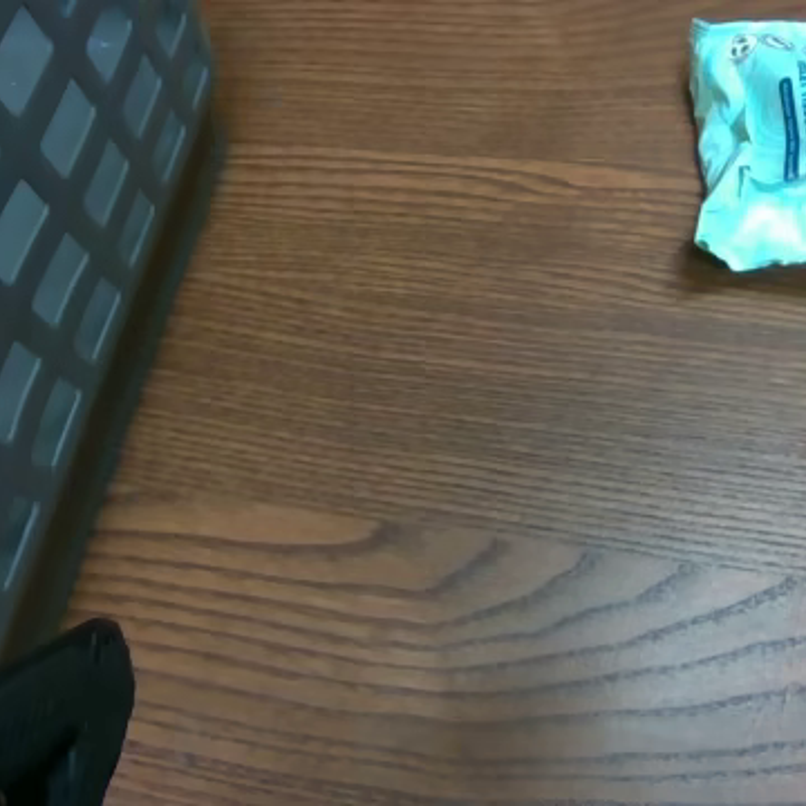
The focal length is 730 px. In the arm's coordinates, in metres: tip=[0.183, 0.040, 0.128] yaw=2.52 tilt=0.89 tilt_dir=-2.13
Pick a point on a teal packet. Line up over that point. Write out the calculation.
Teal packet: pixel (802, 204)
Going straight down, the gripper lands at: (532, 705)
Offset right in the image ≈ 0.095 m
Offset up in the image ≈ 0.158 m
Image right, in the arm's axes = (cos(yaw), sin(yaw)) = (cos(2.52), sin(2.52)) = (-0.813, 0.582)
Image up, in the arm's axes = (-sin(yaw), cos(yaw)) = (-0.582, -0.813)
Move = offset right × image right + offset up × image up = 0.095 × (-0.813, 0.582) + 0.158 × (-0.582, -0.813) = (-0.169, -0.073) m
New position = tip + move = (0.183, 0.040) + (-0.169, -0.073) = (0.014, -0.033) m
Distance to move = √((-0.169)² + (-0.073)²) = 0.184 m
Lined up before the move (within 0.02 m)? 0.184 ≥ 0.02, so no
